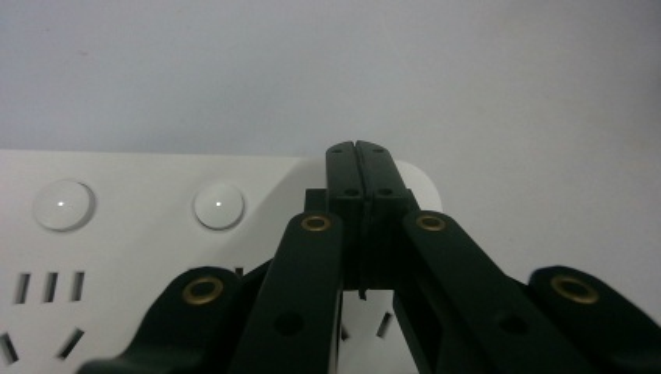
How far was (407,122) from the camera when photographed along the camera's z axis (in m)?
0.159

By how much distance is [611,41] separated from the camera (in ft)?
0.661

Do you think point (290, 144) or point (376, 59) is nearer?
point (290, 144)

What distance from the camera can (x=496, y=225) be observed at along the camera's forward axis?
0.497 feet

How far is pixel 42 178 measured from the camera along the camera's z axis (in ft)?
0.318

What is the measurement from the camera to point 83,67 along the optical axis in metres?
0.139

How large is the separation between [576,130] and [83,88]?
23.4 cm

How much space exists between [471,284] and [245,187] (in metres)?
0.072

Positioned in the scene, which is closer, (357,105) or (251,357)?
(251,357)

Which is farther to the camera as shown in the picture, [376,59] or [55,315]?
[376,59]

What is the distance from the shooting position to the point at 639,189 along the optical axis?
0.563ft

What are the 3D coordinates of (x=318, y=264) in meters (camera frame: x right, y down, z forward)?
(-0.002, 0.015, 0.065)

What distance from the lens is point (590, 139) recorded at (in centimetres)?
17.6

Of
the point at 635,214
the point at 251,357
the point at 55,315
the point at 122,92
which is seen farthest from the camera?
the point at 635,214

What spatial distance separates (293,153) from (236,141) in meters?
0.025

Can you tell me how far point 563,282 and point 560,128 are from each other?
145 mm

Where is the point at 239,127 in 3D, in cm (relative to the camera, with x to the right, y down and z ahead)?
(-3.8, -2.5, 14.4)

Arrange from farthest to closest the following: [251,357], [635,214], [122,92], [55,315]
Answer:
[635,214], [122,92], [55,315], [251,357]

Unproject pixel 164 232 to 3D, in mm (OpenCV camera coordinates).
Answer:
(-48, 14, 98)

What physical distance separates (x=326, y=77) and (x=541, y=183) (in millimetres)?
115

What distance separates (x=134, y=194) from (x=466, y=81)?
0.158 m

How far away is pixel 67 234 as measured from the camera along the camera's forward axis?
9.4 cm

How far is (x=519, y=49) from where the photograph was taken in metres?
0.186
